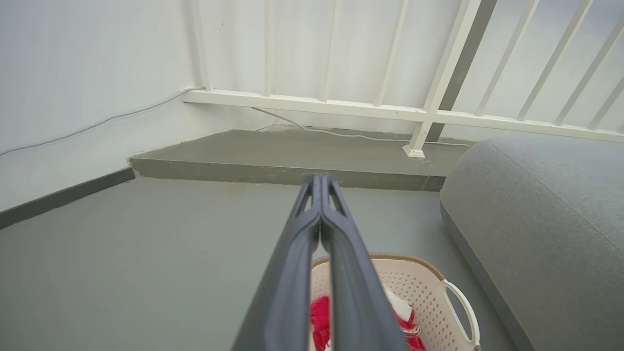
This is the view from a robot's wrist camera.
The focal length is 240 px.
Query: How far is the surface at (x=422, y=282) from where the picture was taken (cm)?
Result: Approximately 47.2 centimeters.
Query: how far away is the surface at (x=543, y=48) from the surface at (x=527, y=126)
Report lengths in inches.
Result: Best guess: 11.1 inches.
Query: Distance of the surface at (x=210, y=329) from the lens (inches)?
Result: Roughly 17.7 inches.
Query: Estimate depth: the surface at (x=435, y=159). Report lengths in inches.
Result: It's roughly 36.7 inches from the lens.
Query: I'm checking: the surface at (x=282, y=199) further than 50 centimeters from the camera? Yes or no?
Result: Yes.
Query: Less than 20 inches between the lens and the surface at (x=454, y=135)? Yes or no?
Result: No.
